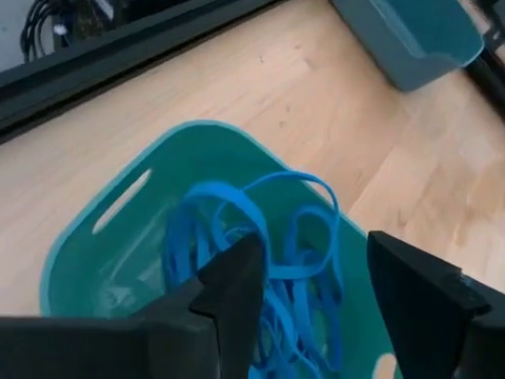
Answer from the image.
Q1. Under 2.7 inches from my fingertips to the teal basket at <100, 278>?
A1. no

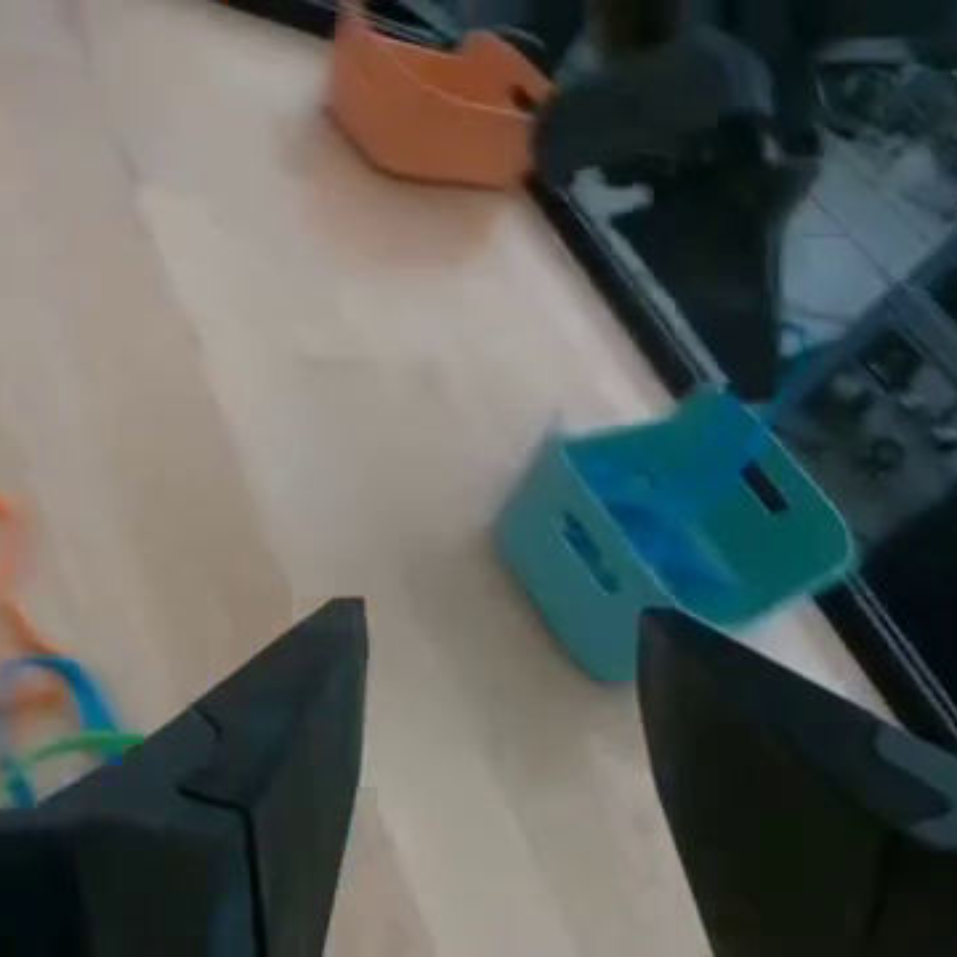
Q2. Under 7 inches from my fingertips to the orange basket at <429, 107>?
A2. no

